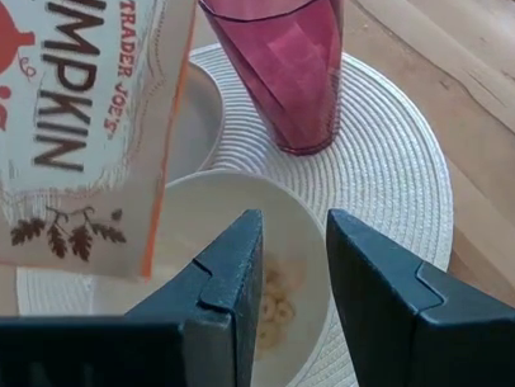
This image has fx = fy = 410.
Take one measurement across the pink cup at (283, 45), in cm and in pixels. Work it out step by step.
Physical size ≈ 7.7 cm
Edge pixels: (222, 45), (341, 45)
Size in pixels = 341 − 222 = 119 px
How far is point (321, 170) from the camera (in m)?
0.341
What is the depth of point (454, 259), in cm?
28.4
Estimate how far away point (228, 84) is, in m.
0.417
